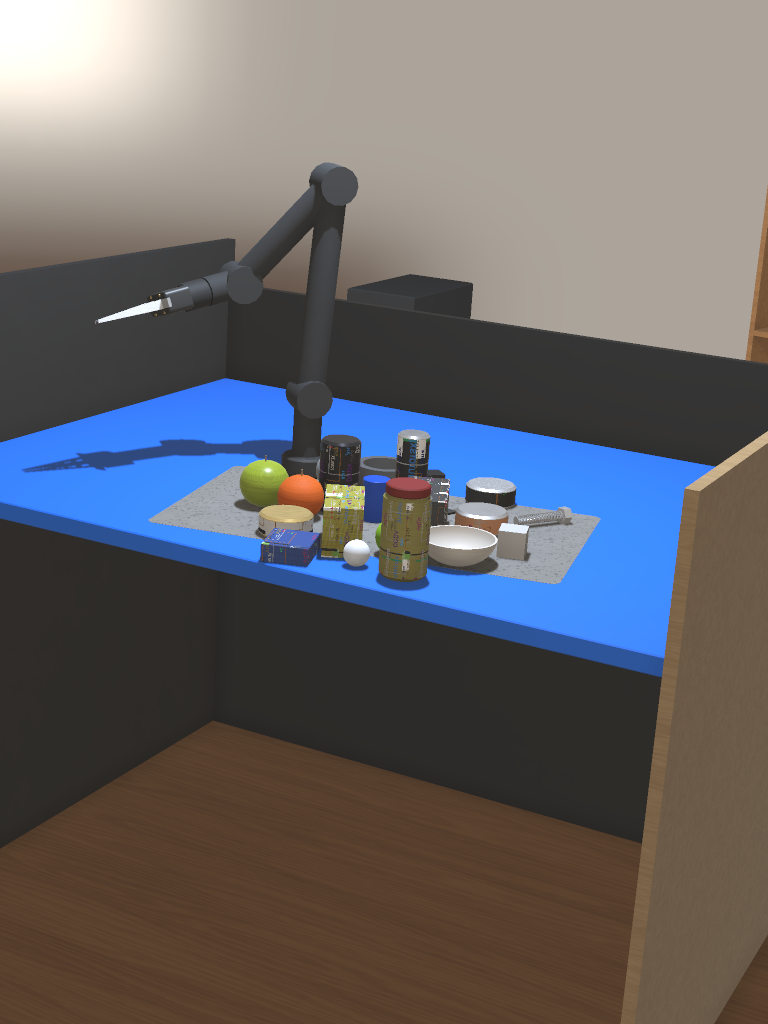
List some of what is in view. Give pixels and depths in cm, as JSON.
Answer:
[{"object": "box", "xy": [342, 518], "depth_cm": 246.7}, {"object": "bowl", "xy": [460, 544], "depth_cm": 254.6}]

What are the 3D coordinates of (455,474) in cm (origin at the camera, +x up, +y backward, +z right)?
(6.8, -298.8, 12.9)

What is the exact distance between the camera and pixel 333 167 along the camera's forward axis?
275.6 cm

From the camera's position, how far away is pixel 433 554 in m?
2.47

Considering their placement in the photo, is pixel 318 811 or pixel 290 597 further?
pixel 290 597

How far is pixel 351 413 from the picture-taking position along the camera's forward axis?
11.132ft

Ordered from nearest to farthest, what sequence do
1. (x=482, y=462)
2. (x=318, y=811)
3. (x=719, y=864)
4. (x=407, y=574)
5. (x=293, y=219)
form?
1. (x=407, y=574)
2. (x=719, y=864)
3. (x=293, y=219)
4. (x=482, y=462)
5. (x=318, y=811)

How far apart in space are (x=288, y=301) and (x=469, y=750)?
1.03 meters

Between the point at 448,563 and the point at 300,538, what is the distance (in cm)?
22.4

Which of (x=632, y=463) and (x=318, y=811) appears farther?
(x=318, y=811)

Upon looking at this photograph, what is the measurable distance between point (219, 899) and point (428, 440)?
1.01m

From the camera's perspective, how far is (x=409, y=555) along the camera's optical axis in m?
2.38

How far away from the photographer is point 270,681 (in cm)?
376.8

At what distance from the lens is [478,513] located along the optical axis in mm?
2635

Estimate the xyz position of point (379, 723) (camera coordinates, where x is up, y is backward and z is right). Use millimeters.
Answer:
(-466, -3655, -10)

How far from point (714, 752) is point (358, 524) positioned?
0.62 meters

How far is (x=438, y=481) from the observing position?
2667 millimetres

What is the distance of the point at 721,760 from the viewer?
2486 mm
